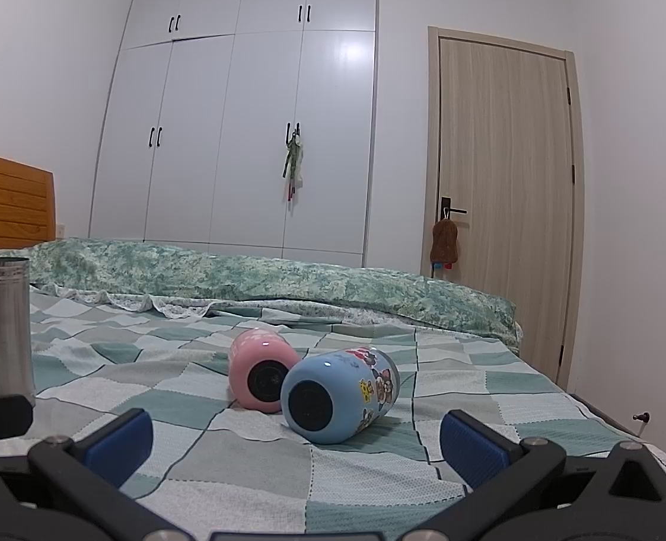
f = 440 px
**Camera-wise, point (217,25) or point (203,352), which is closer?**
point (203,352)

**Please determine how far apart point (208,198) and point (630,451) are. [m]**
2.52 m

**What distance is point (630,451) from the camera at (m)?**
0.07 m

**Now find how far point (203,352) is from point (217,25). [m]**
2.57 m

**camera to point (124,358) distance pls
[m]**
0.57 m

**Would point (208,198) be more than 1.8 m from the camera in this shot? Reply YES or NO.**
YES

